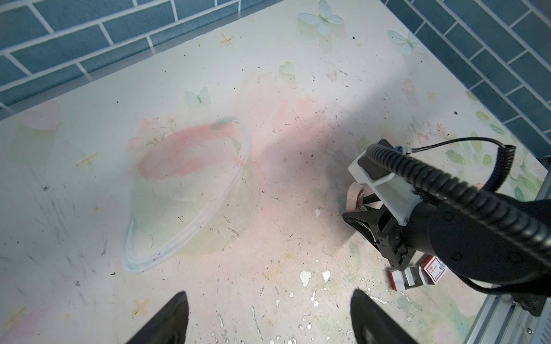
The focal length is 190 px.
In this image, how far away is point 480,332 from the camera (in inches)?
13.07

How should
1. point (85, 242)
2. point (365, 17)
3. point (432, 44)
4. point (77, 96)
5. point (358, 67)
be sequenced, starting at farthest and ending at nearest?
point (432, 44), point (365, 17), point (358, 67), point (77, 96), point (85, 242)

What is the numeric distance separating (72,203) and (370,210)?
41.8 centimetres

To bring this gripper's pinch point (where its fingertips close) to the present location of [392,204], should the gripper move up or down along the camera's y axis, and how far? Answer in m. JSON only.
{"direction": "up", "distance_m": 0.032}

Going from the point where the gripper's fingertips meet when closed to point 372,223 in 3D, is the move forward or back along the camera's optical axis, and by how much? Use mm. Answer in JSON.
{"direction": "forward", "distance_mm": 154}

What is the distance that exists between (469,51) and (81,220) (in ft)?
2.983

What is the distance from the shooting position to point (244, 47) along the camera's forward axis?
0.404 metres

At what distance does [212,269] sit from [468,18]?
79.8 centimetres

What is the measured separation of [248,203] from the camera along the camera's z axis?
317 millimetres

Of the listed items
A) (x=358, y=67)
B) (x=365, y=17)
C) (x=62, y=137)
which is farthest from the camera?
(x=365, y=17)

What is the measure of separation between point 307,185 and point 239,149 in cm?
13.4

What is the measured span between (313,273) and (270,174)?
166mm

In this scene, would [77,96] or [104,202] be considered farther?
[77,96]

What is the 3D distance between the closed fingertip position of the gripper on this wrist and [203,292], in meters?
0.217

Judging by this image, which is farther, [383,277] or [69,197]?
[383,277]

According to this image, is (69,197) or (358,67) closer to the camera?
(69,197)

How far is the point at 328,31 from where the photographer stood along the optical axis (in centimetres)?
46.6

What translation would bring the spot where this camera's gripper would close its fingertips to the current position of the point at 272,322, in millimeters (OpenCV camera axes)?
(7, 130, 183)

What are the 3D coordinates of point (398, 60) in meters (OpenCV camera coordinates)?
(0.328, -0.299, 0.487)

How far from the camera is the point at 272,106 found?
1.237 feet

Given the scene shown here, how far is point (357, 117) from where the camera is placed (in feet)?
1.348

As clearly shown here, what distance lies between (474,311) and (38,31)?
31.69 inches

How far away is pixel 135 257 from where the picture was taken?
267 millimetres

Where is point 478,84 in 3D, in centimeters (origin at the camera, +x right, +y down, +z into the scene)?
(57.7, -26.4, 53.1)

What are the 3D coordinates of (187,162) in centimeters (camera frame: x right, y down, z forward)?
(-13.3, -3.7, 31.6)

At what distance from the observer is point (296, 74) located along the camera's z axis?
16.15 inches

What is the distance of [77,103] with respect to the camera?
12.18 inches
